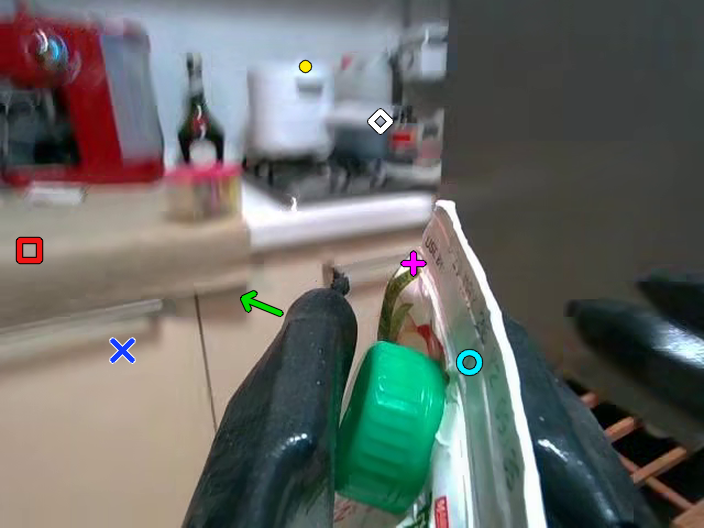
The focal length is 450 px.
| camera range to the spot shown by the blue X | 58 cm |
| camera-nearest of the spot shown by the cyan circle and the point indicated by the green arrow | The spot shown by the cyan circle |
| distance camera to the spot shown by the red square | 49 cm |
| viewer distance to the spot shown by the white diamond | 87 cm |
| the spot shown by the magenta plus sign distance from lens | 11 cm |
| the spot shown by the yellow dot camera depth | 88 cm |
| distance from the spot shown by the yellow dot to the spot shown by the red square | 60 cm |
